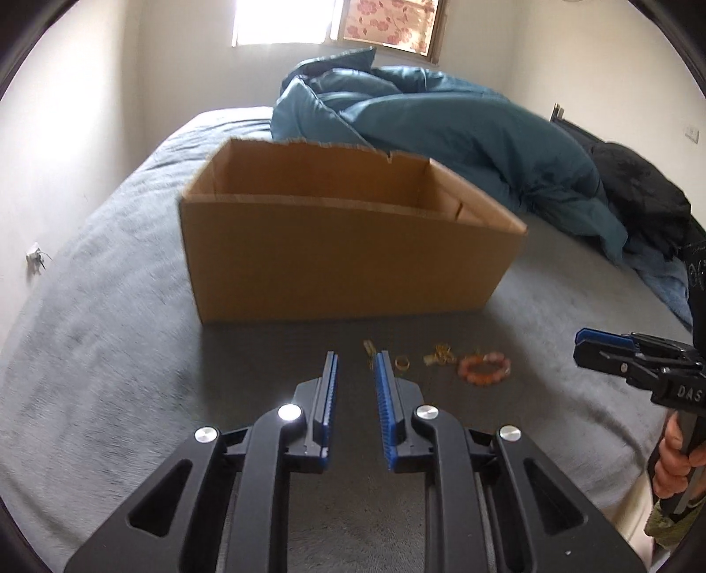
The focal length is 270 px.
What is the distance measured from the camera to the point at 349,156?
33.8 cm

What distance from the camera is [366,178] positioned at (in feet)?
1.200

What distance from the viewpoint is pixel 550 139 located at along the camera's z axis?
458 mm

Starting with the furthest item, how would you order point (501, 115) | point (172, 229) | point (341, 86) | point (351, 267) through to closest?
point (341, 86) → point (501, 115) → point (172, 229) → point (351, 267)

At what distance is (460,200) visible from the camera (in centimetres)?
31.0

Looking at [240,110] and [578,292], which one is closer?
[578,292]

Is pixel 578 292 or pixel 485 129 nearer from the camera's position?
pixel 578 292

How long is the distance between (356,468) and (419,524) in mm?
56

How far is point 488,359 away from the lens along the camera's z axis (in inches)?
9.21

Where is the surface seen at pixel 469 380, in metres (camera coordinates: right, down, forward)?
(0.102, 0.073, 0.214)

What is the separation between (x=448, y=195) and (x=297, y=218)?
10.09 inches

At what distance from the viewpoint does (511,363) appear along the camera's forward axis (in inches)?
9.25

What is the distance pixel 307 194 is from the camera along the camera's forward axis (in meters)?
0.361

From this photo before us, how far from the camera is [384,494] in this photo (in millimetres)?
134

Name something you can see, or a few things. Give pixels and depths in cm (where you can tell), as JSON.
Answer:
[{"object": "cardboard box", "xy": [344, 260], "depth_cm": 18.9}, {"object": "grey bed", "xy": [110, 282]}, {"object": "gold ring", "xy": [401, 363]}, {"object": "rumpled teal duvet", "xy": [463, 132], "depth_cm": 43.8}, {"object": "flowered curtain", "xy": [388, 22]}]

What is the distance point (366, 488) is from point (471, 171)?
0.580 m

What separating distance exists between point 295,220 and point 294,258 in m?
0.030

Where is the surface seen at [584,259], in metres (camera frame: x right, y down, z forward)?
(0.590, -0.094, 0.499)
